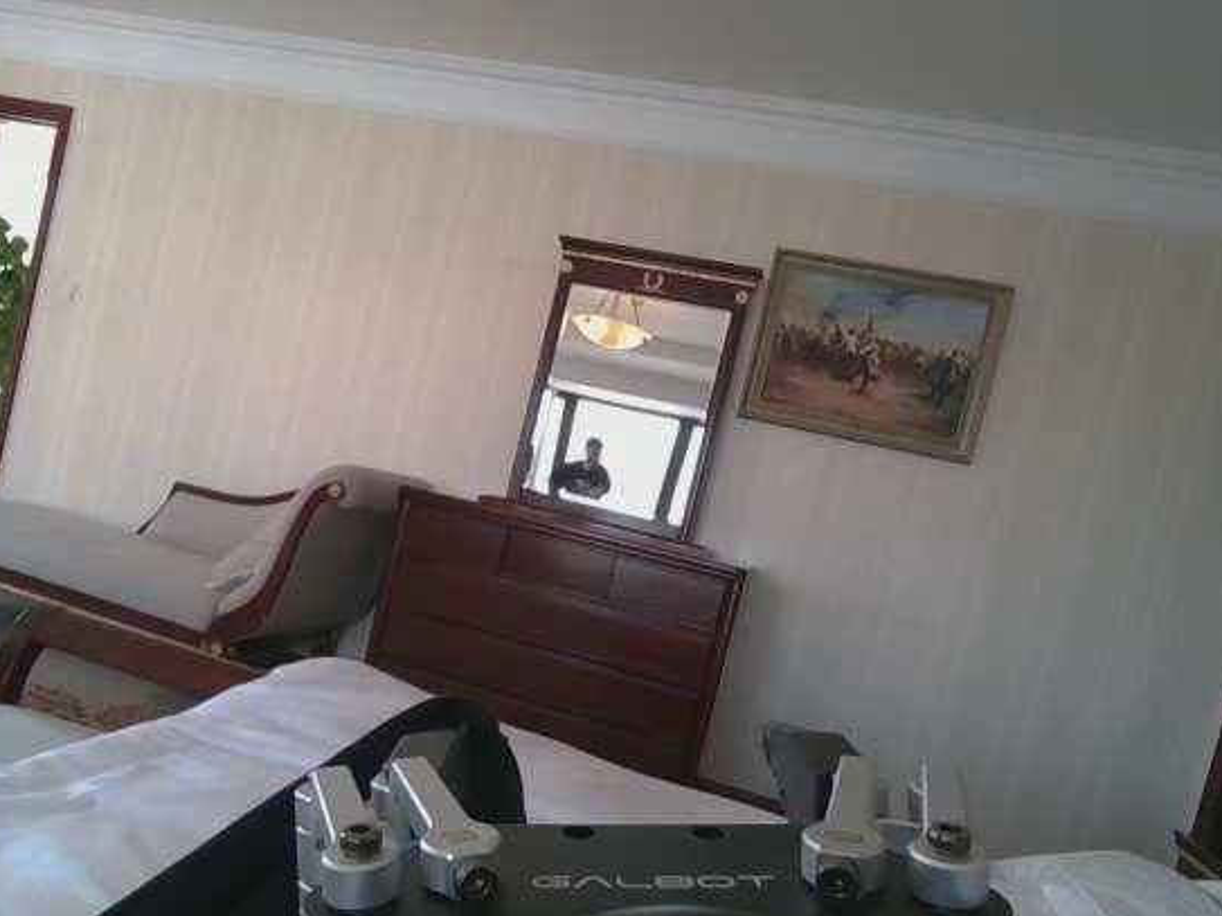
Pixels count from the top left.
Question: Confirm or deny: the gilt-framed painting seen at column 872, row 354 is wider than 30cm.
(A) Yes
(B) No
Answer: (A)

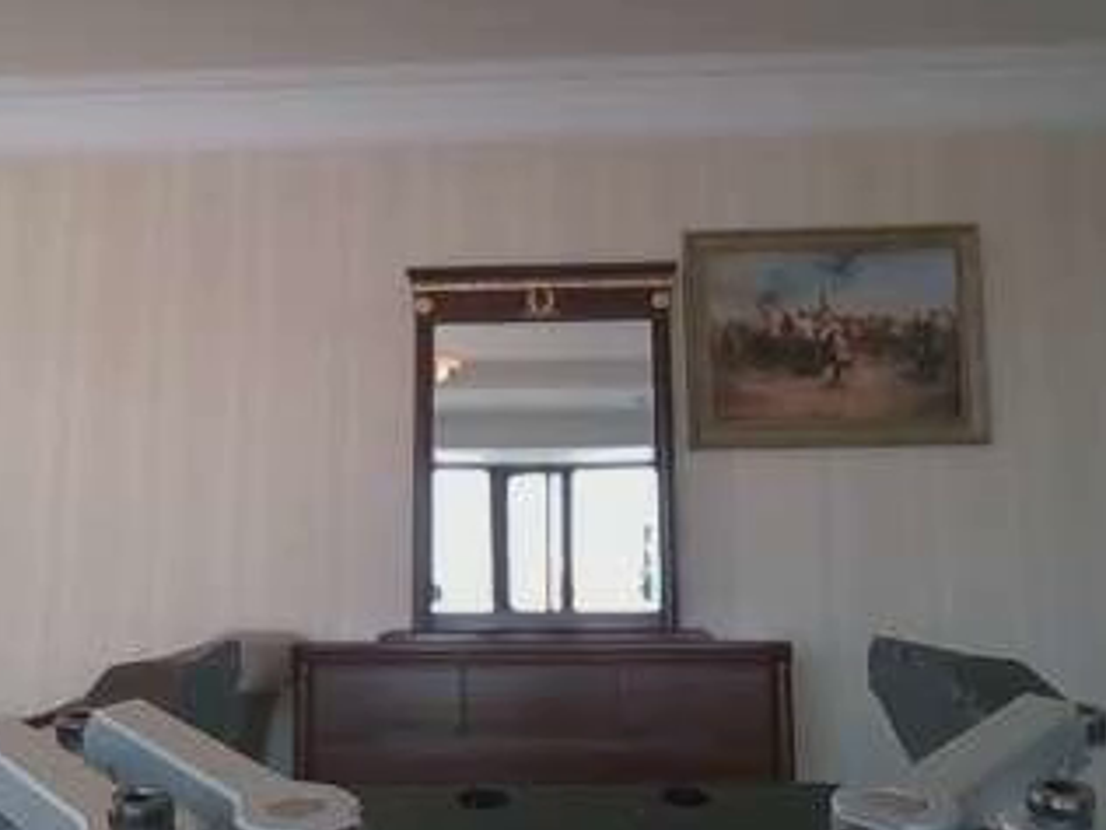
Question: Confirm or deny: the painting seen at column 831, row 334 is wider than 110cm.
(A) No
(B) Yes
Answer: (A)

